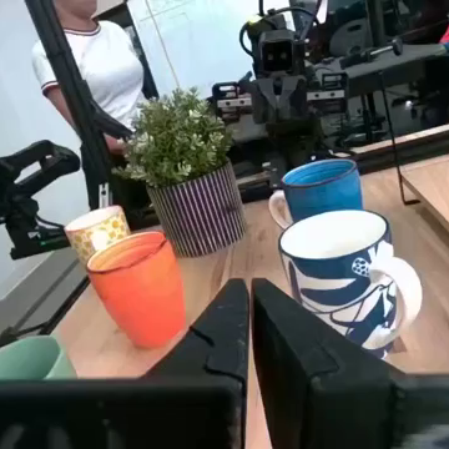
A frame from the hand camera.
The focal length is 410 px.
Q1. If you scanned the image starting at its left edge, which would you reach last, the blue mug near (357, 286) or the green mug near (33, 359)?
A1. the blue mug

Q2. In a mirrored, selfie-style preview of this shot, which way from the green mug near (33, 359) is the blue mug near (357, 286): right or left?
A2. left

